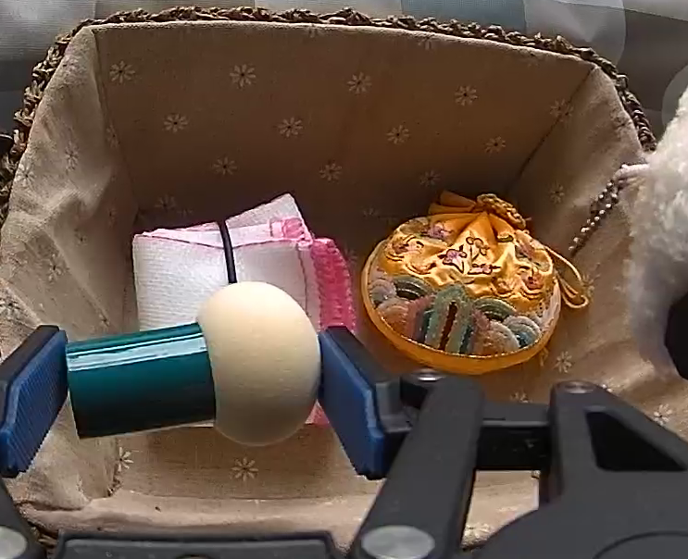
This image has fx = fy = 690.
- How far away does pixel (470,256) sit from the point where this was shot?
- Roughly 25.9 centimeters from the viewpoint.
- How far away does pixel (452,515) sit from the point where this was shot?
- Roughly 7.2 centimeters from the viewpoint.
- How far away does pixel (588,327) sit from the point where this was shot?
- Roughly 26.9 centimeters from the viewpoint.
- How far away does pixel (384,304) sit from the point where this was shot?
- Roughly 26.1 centimeters from the viewpoint.
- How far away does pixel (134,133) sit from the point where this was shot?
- Roughly 25.4 centimeters from the viewpoint.
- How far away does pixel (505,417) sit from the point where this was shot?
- Roughly 10.3 centimeters from the viewpoint.
